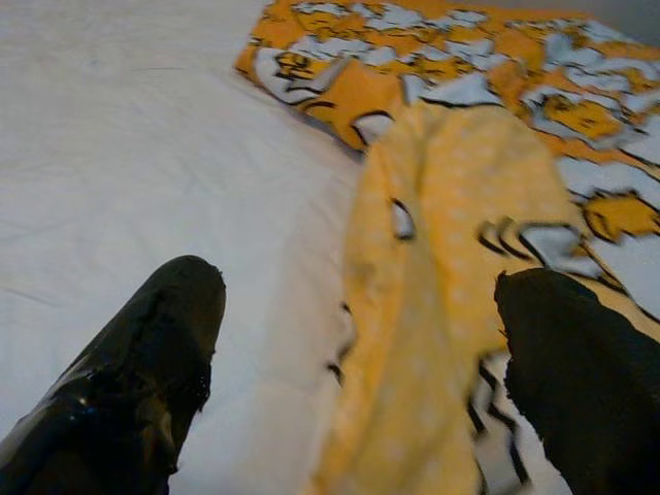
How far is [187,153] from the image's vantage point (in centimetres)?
48.8

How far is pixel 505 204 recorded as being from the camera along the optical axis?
1.127ft

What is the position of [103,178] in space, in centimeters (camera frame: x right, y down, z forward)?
(-23.7, -6.9, 44.1)

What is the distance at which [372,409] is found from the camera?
0.622ft

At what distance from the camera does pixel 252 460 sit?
0.817ft

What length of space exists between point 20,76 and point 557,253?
752mm

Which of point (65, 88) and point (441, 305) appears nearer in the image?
point (441, 305)

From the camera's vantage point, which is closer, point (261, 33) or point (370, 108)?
point (370, 108)

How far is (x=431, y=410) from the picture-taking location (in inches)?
8.27

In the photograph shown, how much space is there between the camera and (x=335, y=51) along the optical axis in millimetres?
754

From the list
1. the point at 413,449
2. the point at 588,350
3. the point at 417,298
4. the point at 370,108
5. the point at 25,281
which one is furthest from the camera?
the point at 370,108

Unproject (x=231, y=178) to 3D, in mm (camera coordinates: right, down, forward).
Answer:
(-104, -70, 452)

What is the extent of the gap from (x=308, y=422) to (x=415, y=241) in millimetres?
129

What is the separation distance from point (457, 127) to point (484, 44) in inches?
22.45

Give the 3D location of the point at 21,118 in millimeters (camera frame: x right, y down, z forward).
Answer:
(-389, -160, 530)

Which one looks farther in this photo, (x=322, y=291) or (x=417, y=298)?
(x=322, y=291)

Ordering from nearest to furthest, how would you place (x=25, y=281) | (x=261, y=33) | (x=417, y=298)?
(x=417, y=298) → (x=25, y=281) → (x=261, y=33)

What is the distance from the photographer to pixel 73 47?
2.414 ft

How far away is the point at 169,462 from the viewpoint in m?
0.07

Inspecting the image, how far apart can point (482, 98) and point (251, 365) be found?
346 mm

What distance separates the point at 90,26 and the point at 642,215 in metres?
0.98

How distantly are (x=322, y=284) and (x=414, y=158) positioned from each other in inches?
5.26

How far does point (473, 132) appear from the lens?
0.40 m
